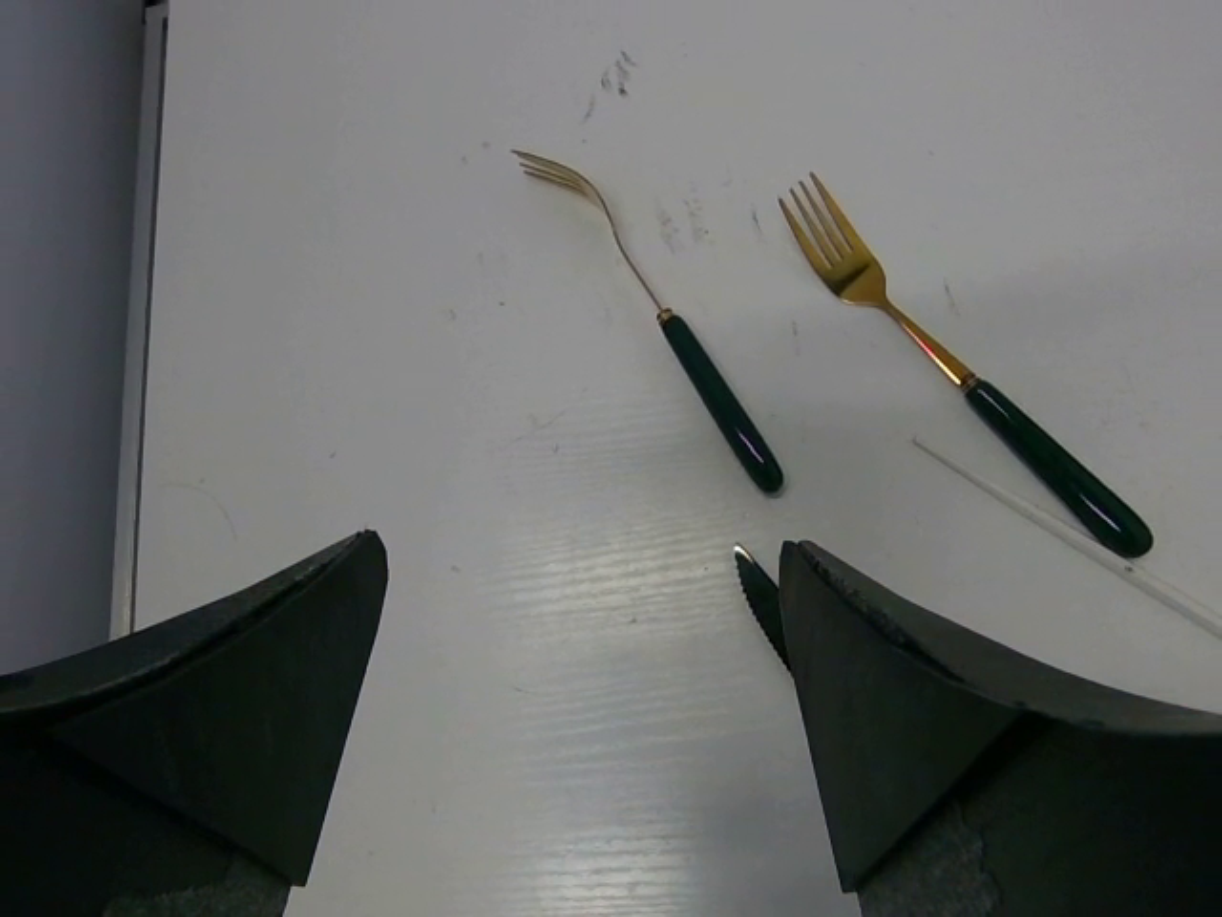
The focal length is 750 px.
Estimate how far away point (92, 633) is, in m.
0.34
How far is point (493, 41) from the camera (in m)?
0.37
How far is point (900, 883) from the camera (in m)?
0.09
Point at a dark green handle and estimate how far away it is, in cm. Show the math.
Position in the image: (1104, 514)
Opposite edges: (973, 382), (1143, 552)
Apparent size = √((1143 - 973)² + (552 - 382)²) = 240 px
True size ≈ 8.4 cm
Distance = focal length · true size / apparent size = 750 · 8.4 / 240 = 26.2 cm
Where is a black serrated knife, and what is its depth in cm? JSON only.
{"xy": [760, 593], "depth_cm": 28.7}
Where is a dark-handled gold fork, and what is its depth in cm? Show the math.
Position in the image: (842, 258)
Opposite edges: (793, 202), (1130, 556)
Apparent size = √((1130 - 793)² + (556 - 202)²) = 489 px
True size ≈ 18.8 cm
Distance = focal length · true size / apparent size = 750 · 18.8 / 489 = 28.8 cm
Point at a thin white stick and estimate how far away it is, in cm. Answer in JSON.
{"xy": [1159, 591], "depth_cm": 26.6}
